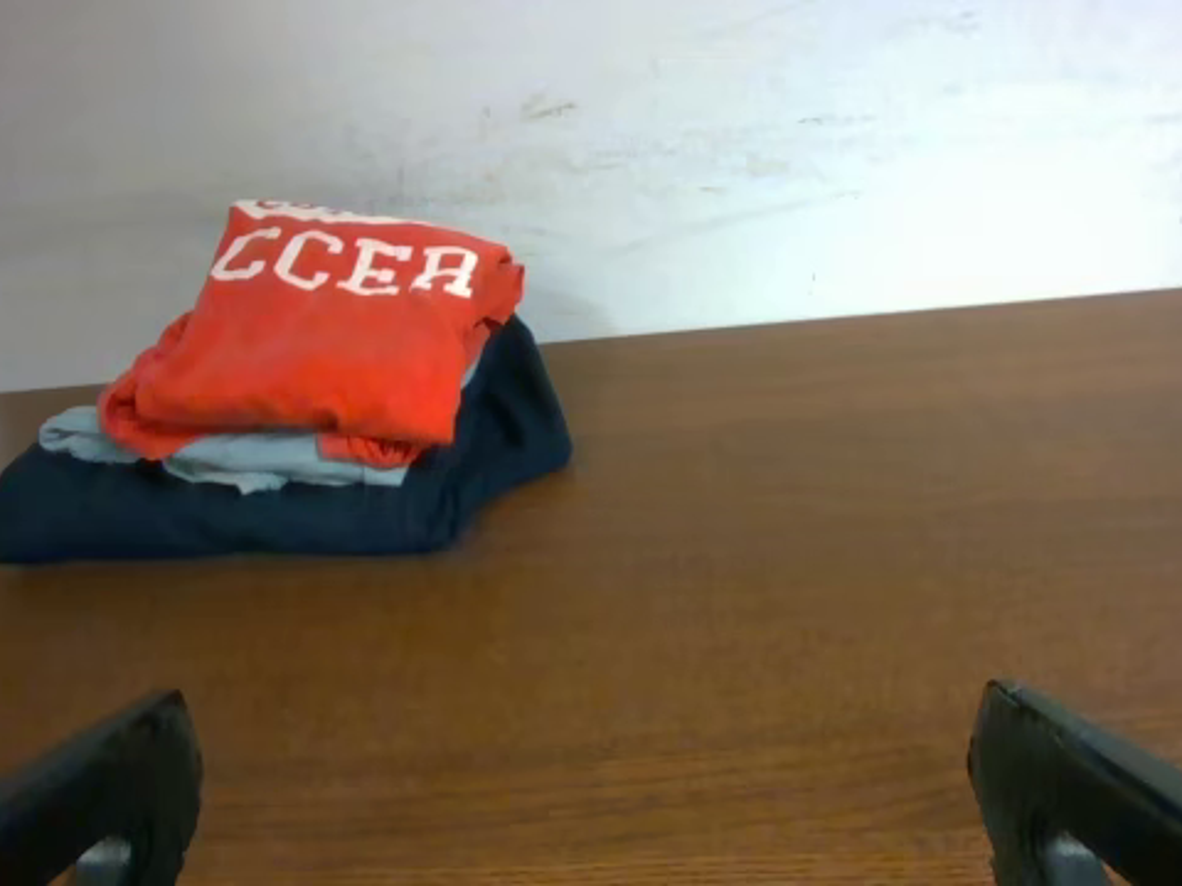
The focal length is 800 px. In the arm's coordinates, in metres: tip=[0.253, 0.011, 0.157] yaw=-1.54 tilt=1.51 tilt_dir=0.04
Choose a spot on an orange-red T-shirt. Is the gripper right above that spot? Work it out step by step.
Orange-red T-shirt: pixel (350, 308)
Spot straight below the gripper: below the picture
Gap right in the picture: about -0.135 m
Gap up in the picture: about 0.334 m
Picture right, in the arm's axes = (cos(yaw), sin(yaw)) = (cos(-1.54), sin(-1.54)) = (0.031, -1.000)
Picture up, in the arm's axes = (-sin(yaw), cos(yaw)) = (1.000, 0.031)
Move = gap right * picture right + gap up * picture up = -0.135 * (0.031, -1.000) + 0.334 * (1.000, 0.031) = (0.330, 0.145) m
Target = tip + move = (0.253, 0.011) + (0.330, 0.145) = (0.583, 0.156) m
Distance to move = sqrt(0.330^2 + 0.145^2) = 0.360 m
Lined up (within 0.02 m)? 0.360 >= 0.02, so no
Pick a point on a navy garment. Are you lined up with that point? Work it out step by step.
Navy garment: pixel (72, 508)
Spot straight below the gripper: below the picture
Gap right in the picture: about -0.283 m
Gap up in the picture: about 0.271 m
Picture right, in the arm's axes = (cos(yaw), sin(yaw)) = (cos(-1.54), sin(-1.54)) = (0.031, -1.000)
Picture up, in the arm's axes = (-sin(yaw), cos(yaw)) = (1.000, 0.031)
Move = gap right * picture right + gap up * picture up = -0.283 * (0.031, -1.000) + 0.271 * (1.000, 0.031) = (0.262, 0.291) m
Target = tip + move = (0.253, 0.011) + (0.262, 0.291) = (0.515, 0.302) m
Distance to move = sqrt(0.262^2 + 0.291^2) = 0.392 m
Lined up (within 0.02 m)? 0.392 >= 0.02, so no
